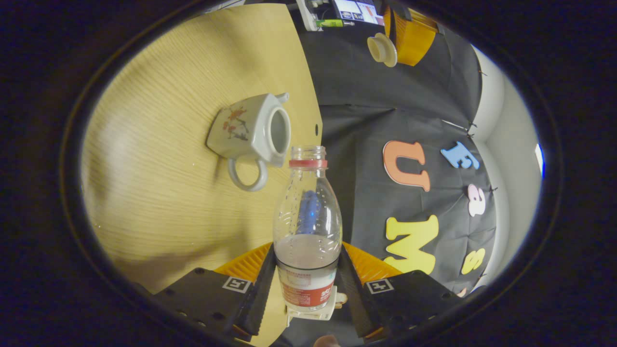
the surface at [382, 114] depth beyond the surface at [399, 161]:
0.174 meters
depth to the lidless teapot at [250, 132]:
0.118 meters
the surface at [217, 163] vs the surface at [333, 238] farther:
the surface at [217, 163]
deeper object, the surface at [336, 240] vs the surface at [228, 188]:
the surface at [228, 188]
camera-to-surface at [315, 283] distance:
0.103 meters
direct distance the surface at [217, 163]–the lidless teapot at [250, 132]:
0.081 meters
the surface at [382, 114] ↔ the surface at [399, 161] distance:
0.444 meters
